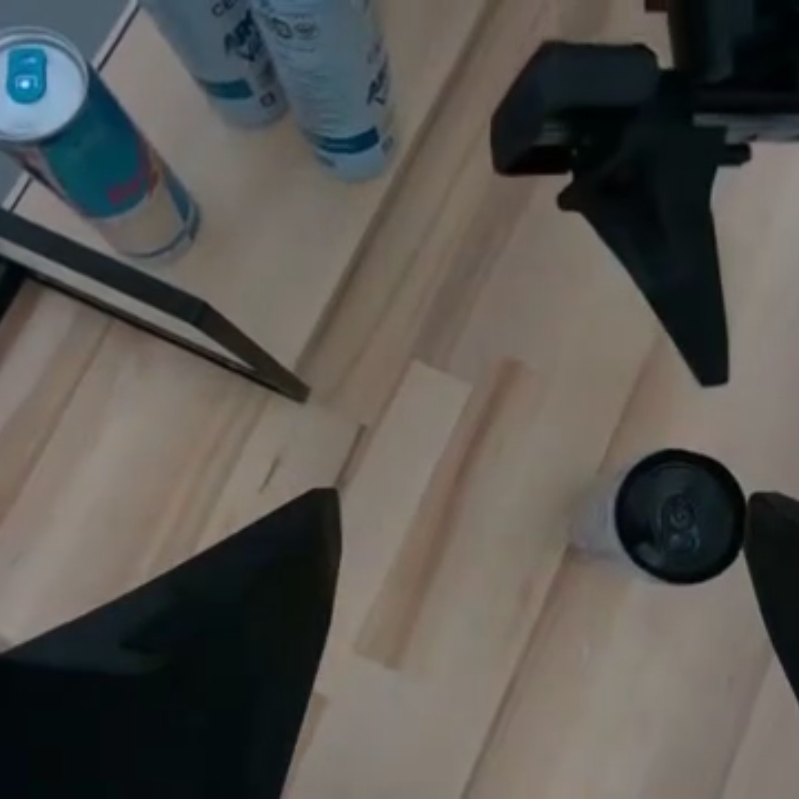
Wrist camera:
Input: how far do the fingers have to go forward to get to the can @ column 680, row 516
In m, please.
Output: 0.161 m
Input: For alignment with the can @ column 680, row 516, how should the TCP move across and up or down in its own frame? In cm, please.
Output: right by 6.4 cm, down by 8.5 cm
